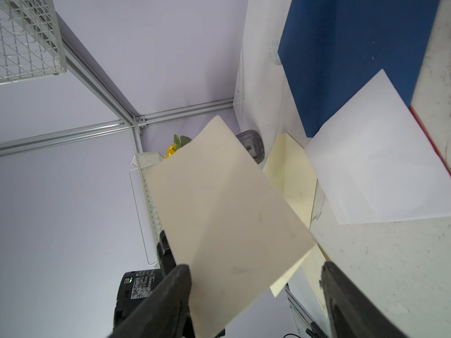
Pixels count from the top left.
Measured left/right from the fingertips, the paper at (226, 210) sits 1.9 cm to the left.
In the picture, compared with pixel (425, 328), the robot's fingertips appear higher.
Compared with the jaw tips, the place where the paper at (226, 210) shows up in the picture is higher.
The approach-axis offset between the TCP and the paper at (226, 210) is 3.6 cm.
